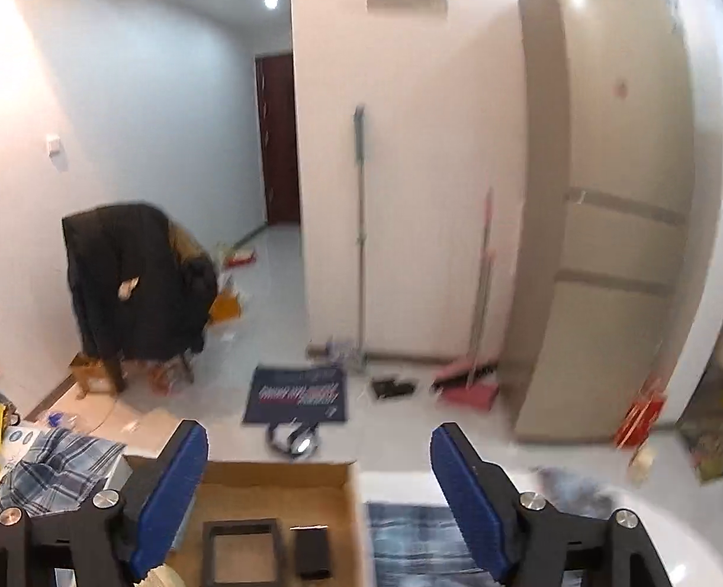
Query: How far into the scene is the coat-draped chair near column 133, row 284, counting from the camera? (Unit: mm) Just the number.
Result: 1167
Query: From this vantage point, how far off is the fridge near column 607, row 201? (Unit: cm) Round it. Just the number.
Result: 88
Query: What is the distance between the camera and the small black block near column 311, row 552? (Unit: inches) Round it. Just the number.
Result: 9
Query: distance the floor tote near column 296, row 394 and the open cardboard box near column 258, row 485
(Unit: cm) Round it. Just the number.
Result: 128
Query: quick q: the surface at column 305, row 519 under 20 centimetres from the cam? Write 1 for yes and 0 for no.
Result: 0
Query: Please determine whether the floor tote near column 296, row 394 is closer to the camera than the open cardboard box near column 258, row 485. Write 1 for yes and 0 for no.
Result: 0
